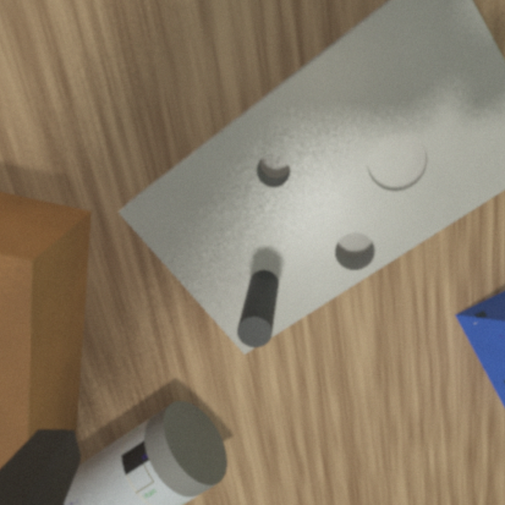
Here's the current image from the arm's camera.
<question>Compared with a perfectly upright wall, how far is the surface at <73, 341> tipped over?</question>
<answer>0°.</answer>
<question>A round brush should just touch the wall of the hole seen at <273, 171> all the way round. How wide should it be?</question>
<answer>16 mm.</answer>
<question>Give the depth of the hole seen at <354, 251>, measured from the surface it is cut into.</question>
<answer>17 mm.</answer>
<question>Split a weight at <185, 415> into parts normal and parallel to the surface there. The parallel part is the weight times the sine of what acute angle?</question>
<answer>90°.</answer>
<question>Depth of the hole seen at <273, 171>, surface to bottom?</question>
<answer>18 mm.</answer>
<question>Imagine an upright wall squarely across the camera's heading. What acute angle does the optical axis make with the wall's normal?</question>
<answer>68°.</answer>
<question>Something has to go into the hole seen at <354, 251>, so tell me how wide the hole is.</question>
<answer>20 mm.</answer>
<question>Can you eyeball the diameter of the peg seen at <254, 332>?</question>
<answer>15 mm.</answer>
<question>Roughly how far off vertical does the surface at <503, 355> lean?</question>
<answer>38°.</answer>
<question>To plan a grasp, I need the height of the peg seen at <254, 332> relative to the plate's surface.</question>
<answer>52 mm.</answer>
